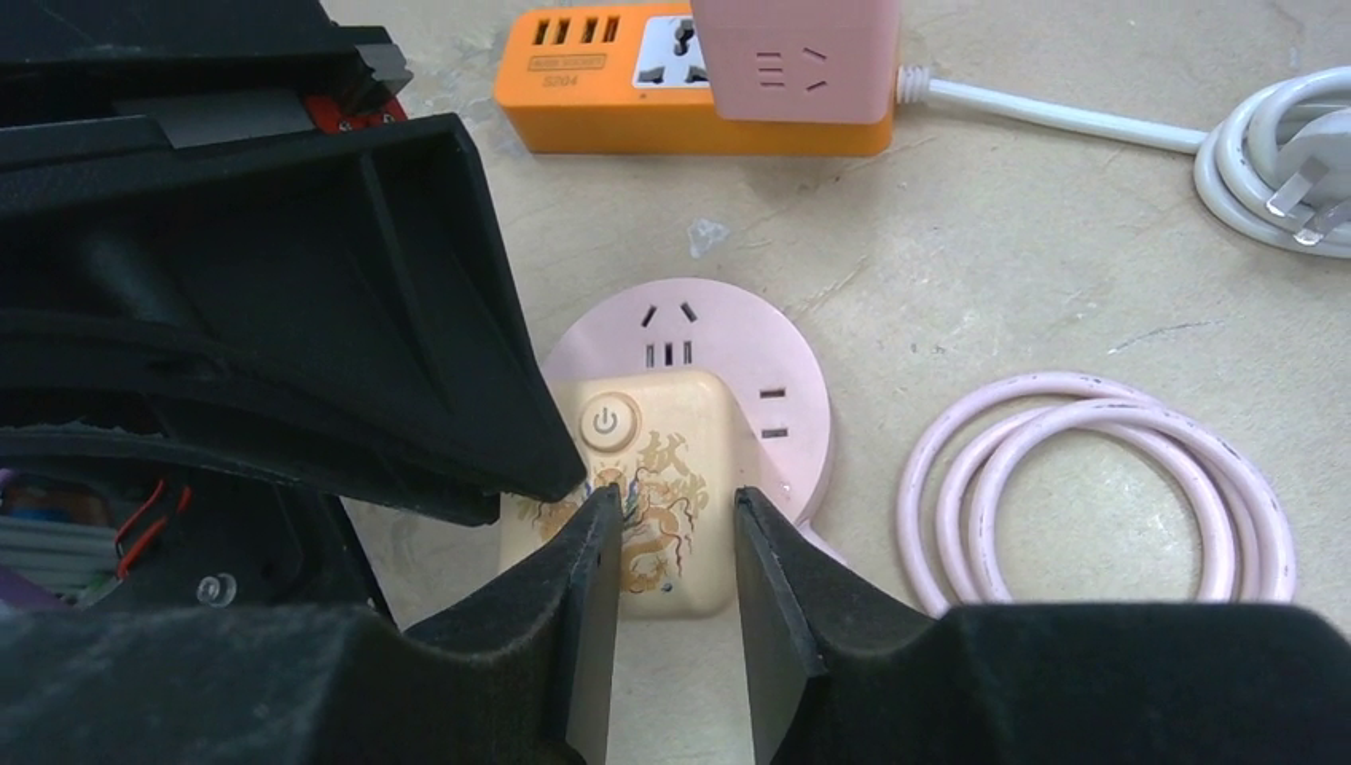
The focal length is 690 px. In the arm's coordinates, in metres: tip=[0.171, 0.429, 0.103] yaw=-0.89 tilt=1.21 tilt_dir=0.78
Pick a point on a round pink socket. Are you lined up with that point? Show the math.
Round pink socket: at (677, 322)
Going straight down, the gripper lands at: (681, 516)
Error right in the image ≈ -0.015 m
Error up in the image ≈ 0.077 m
Image right, in the arm's axes = (cos(yaw), sin(yaw)) = (cos(-0.89), sin(-0.89)) = (0.629, -0.777)
Image up, in the arm's axes = (-sin(yaw), cos(yaw)) = (0.777, 0.629)
Move = error right × image right + error up × image up = -0.015 × (0.629, -0.777) + 0.077 × (0.777, 0.629) = (0.050, 0.060) m
Goal = tip + move = (0.171, 0.429) + (0.050, 0.060) = (0.221, 0.489) m
Distance to move = √(0.050² + 0.060²) = 0.078 m
Lined up (within 0.02 m)? 0.078 ≥ 0.02, so no
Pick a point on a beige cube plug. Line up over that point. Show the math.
Beige cube plug: at (658, 429)
Going straight down, the gripper lands at: (681, 516)
Error right in the image ≈ -0.004 m
Error up in the image ≈ 0.020 m
Image right, in the arm's axes = (cos(yaw), sin(yaw)) = (cos(-0.89), sin(-0.89)) = (0.629, -0.777)
Image up, in the arm's axes = (-sin(yaw), cos(yaw)) = (0.777, 0.629)
Move = error right × image right + error up × image up = -0.004 × (0.629, -0.777) + 0.020 × (0.777, 0.629) = (0.013, 0.016) m
Goal = tip + move = (0.171, 0.429) + (0.013, 0.016) = (0.184, 0.445) m
Distance to move = √(0.013² + 0.016²) = 0.021 m
Lined up before moving (within 0.02 m)? 0.021 ≥ 0.02, so no
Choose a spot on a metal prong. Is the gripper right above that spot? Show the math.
Metal prong: at (1288, 198)
Going straight down, the gripper lands at: (681, 516)
Error right in the image ≈ 0.171 m
Error up in the image ≈ 0.100 m
Image right, in the arm's axes = (cos(yaw), sin(yaw)) = (cos(-0.89), sin(-0.89)) = (0.629, -0.777)
Image up, in the arm's axes = (-sin(yaw), cos(yaw)) = (0.777, 0.629)
Move = error right × image right + error up × image up = 0.171 × (0.629, -0.777) + 0.100 × (0.777, 0.629) = (0.185, -0.070) m
Goal = tip + move = (0.171, 0.429) + (0.185, -0.070) = (0.356, 0.359) m
Distance to move = √(0.185² + (-0.070)²) = 0.198 m
Lined up (within 0.02 m)? 0.198 ≥ 0.02, so no
